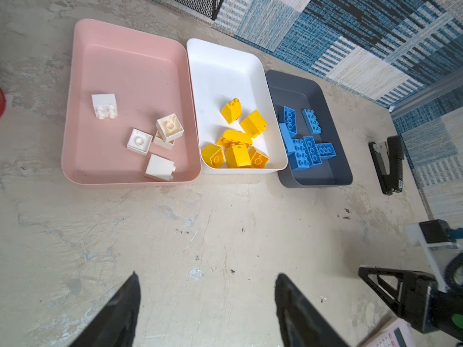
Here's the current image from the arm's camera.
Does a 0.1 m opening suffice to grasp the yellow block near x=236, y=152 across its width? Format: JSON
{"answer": true}
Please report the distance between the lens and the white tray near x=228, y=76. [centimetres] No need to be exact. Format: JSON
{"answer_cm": 48}
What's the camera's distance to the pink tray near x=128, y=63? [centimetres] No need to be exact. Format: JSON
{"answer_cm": 39}
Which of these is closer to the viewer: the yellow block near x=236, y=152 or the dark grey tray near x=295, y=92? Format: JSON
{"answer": "yellow block"}
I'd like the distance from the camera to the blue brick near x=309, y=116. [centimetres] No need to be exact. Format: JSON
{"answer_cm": 53}
